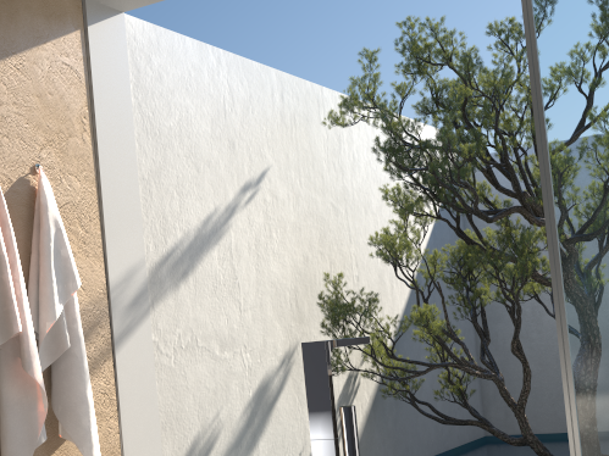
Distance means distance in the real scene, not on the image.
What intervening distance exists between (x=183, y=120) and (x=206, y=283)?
3.22 ft

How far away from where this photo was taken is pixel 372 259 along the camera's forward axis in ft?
28.5

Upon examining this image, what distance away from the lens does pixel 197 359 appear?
621 centimetres

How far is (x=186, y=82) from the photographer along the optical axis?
6520 millimetres

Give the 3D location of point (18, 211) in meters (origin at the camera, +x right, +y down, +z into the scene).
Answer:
(-1.34, -0.08, 5.02)

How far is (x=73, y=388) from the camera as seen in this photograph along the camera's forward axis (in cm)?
498

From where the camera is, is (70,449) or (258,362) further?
(258,362)

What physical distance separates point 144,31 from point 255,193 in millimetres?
1410

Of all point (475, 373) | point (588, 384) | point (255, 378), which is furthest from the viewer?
point (475, 373)

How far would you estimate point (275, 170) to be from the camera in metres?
7.40

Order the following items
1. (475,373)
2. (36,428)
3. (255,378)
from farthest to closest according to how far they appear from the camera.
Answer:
(475,373), (255,378), (36,428)

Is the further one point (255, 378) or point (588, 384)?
point (255, 378)

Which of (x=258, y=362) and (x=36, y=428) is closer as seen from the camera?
(x=36, y=428)

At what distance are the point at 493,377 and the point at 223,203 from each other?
2.33 metres

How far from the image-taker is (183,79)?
650 centimetres

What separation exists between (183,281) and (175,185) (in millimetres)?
556

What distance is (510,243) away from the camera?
23.3 ft

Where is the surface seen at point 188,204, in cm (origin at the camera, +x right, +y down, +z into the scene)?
(-69, -14, 636)

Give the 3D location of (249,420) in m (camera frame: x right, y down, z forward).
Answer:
(-0.34, 1.19, 6.64)

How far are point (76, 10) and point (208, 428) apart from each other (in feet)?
8.05

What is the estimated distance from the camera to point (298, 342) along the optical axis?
736 centimetres

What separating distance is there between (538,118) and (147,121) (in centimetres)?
240

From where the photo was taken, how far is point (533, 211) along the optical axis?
7.30 m
